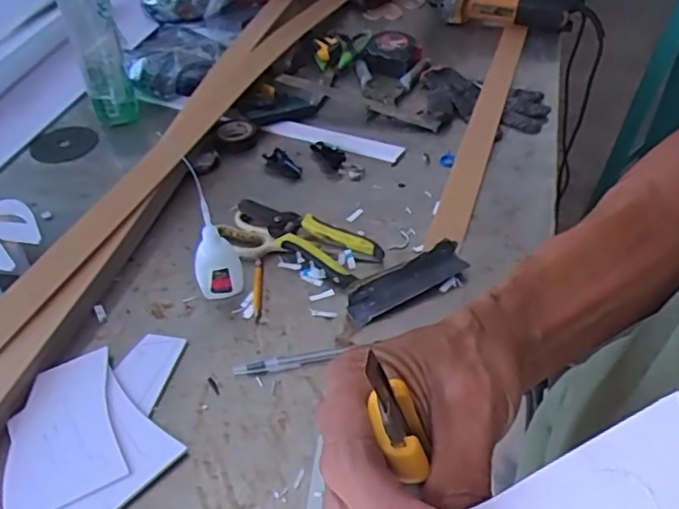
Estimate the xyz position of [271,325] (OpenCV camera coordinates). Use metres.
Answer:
(-0.066, 0.068, 0.600)

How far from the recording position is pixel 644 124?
1.685 metres

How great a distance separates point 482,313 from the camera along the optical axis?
276 mm

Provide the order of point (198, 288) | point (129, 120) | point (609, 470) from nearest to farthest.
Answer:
point (609, 470) → point (198, 288) → point (129, 120)

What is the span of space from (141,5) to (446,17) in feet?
1.789

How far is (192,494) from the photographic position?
47.5 cm

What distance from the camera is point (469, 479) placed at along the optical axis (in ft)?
0.713

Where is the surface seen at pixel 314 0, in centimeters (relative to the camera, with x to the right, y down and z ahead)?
(-4.8, -47.9, 117.1)

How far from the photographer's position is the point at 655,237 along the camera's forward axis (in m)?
0.322

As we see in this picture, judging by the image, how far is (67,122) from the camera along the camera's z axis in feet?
2.901

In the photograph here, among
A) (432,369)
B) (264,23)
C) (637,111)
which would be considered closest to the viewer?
(432,369)

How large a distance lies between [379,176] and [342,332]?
0.259 m

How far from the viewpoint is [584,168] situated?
200.4cm

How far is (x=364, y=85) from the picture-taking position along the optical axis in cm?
94.5

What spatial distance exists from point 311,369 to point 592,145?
70.48 inches

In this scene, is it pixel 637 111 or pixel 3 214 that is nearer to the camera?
pixel 3 214

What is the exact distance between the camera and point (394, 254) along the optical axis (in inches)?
26.16

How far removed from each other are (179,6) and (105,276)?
650 millimetres

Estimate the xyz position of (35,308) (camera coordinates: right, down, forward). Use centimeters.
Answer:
(-28.3, 5.0, 58.1)

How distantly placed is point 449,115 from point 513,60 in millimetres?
225

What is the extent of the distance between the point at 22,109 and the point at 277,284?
0.548 metres

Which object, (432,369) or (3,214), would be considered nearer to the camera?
(432,369)

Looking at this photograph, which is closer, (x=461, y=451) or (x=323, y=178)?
(x=461, y=451)
